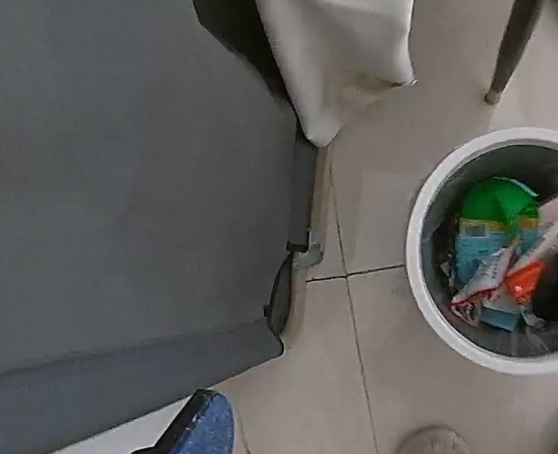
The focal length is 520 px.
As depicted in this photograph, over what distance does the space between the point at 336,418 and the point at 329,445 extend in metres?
0.047

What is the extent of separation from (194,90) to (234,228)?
171 mm

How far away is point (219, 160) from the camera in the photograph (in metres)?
0.470

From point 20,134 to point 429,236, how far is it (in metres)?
0.403

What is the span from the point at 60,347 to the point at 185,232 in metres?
0.165

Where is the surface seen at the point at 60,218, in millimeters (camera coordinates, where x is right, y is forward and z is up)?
(-129, 284, 5)

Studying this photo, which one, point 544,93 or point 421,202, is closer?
point 421,202

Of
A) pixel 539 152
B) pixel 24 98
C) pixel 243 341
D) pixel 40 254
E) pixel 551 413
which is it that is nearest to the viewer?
pixel 24 98

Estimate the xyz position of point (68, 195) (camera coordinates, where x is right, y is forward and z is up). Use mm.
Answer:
(-125, 288, 19)

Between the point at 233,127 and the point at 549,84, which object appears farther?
the point at 549,84

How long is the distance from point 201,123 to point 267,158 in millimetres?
172

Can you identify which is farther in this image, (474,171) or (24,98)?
(474,171)

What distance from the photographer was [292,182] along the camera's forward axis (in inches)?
27.83

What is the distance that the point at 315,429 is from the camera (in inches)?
29.05

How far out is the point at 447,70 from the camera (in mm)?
730

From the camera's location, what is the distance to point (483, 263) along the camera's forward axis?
52.1 centimetres

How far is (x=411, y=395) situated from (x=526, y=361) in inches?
11.50

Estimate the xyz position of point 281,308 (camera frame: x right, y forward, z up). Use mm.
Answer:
(2, 707, -110)

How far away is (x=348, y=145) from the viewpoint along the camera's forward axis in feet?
2.487

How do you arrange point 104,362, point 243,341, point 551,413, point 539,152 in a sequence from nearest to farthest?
point 104,362 < point 539,152 < point 243,341 < point 551,413

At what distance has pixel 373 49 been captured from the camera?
1.539ft

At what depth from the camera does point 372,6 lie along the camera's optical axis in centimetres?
39.2

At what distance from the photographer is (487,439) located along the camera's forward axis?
66.7cm
